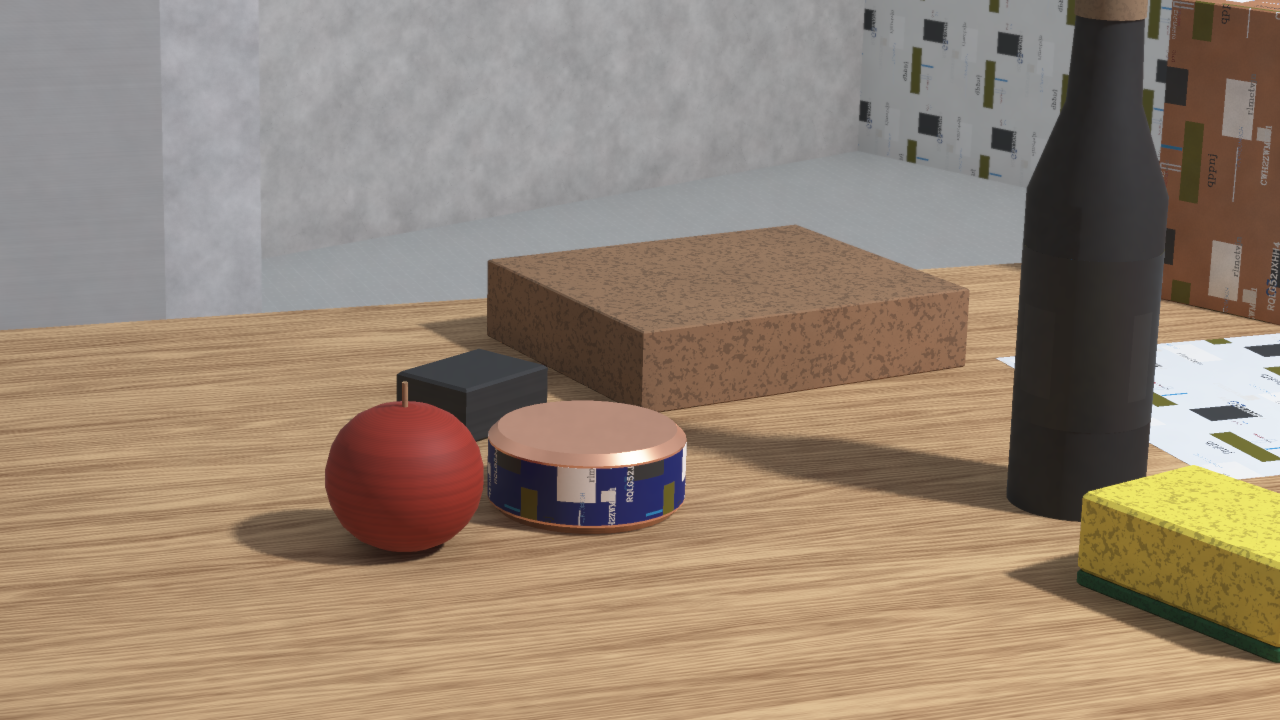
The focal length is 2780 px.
What's the depth of the box located at (725, 316) in this frame, in metres? Just the number.
1.34
Give an estimate of the distance between the bottle located at (1090, 278) and the can located at (586, 466). In metres, please. Just the number.
0.23
What's the camera's distance to the block located at (477, 387), in metres? Just the number.
1.27
Would you say the can located at (586, 466) sits under 0.6 m away from the camera?
no
Say the depth of the bottle located at (1090, 278). In metres, please. Just the number.
1.16
